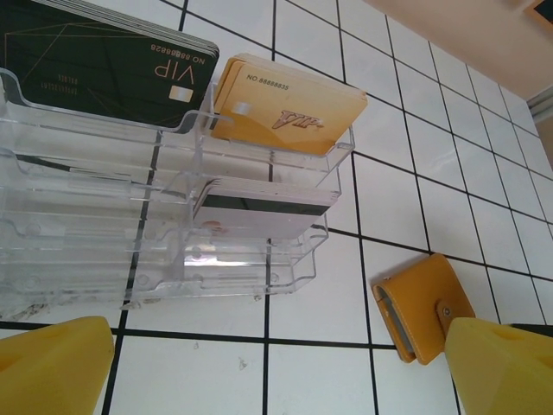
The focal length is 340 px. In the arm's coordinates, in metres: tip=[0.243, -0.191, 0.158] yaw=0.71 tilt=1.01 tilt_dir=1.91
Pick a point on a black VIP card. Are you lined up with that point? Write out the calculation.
Black VIP card: at (73, 62)
Where the gripper would land if it went straight down: (157, 356)
Error right in the picture: about -0.075 m
Error up in the picture: about 0.115 m
Picture right, in the arm's axes = (cos(yaw), sin(yaw)) = (cos(0.71), sin(0.71)) = (0.758, 0.652)
Picture up, in the arm's axes = (-sin(yaw), cos(yaw)) = (-0.652, 0.758)
Move = error right * picture right + error up * picture up = -0.075 * (0.758, 0.652) + 0.115 * (-0.652, 0.758) = (-0.132, 0.038) m
Target = tip + move = (0.243, -0.191) + (-0.132, 0.038) = (0.111, -0.153) m
Length of the move = sqrt((-0.132)^2 + 0.038^2) = 0.137 m
Lined up (within 0.02 m)? 0.137 >= 0.02, so no
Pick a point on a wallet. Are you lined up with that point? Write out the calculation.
Wallet: at (419, 300)
Where the gripper would land if it went straight down: (157, 356)
Error right in the picture: about 0.222 m
Error up in the picture: about 0.052 m
Picture right, in the arm's axes = (cos(yaw), sin(yaw)) = (cos(0.71), sin(0.71)) = (0.758, 0.652)
Picture up, in the arm's axes = (-sin(yaw), cos(yaw)) = (-0.652, 0.758)
Move = error right * picture right + error up * picture up = 0.222 * (0.758, 0.652) + 0.052 * (-0.652, 0.758) = (0.134, 0.184) m
Target = tip + move = (0.243, -0.191) + (0.134, 0.184) = (0.377, -0.007) m
Length of the move = sqrt(0.134^2 + 0.184^2) = 0.228 m
Lined up (within 0.02 m)? 0.228 >= 0.02, so no
